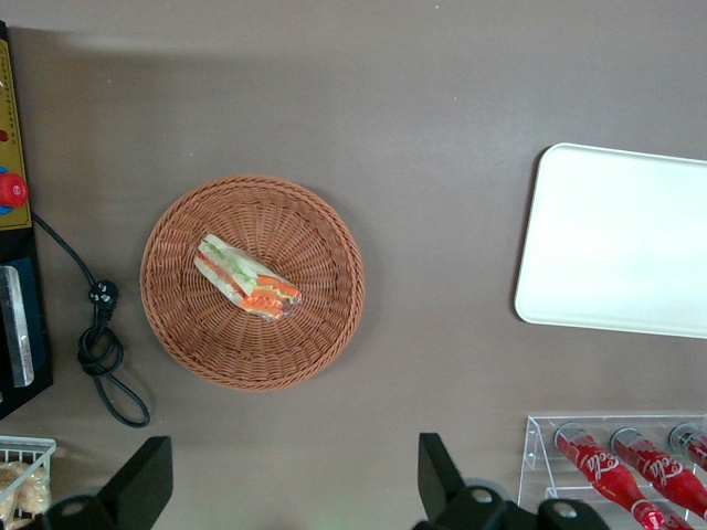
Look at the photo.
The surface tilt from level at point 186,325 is 35 deg.
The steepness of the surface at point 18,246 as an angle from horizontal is 89 deg.
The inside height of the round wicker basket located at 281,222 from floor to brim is 3.9 centimetres.
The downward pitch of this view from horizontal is 82 deg.
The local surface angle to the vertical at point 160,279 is 48 deg.
